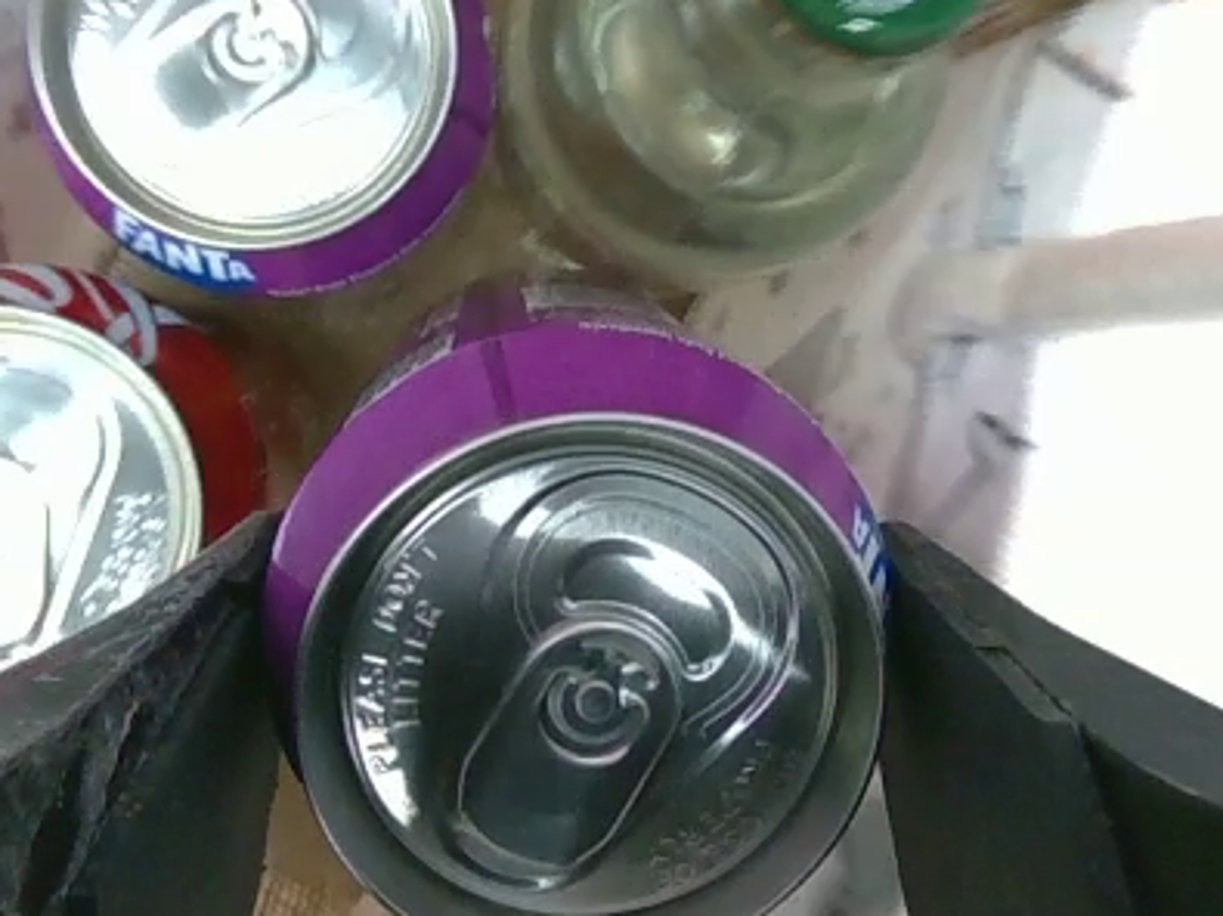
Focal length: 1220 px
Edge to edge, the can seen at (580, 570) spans 6.1 cm.
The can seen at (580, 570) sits 10.9 cm from the camera.
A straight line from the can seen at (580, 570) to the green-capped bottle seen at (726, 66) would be 6.4 cm long.
